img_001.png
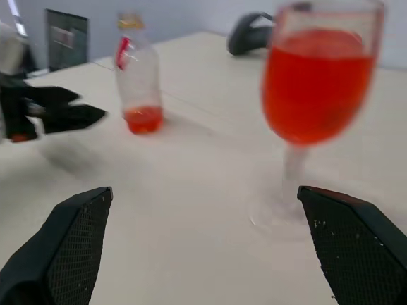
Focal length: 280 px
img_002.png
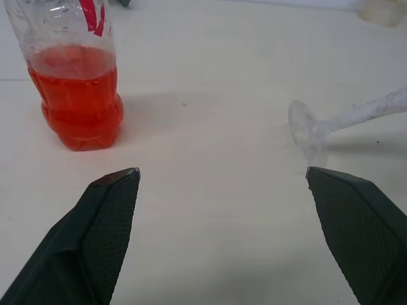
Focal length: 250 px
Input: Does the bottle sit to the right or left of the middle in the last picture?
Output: Left.
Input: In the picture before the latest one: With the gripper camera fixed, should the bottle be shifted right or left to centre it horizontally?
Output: Right.
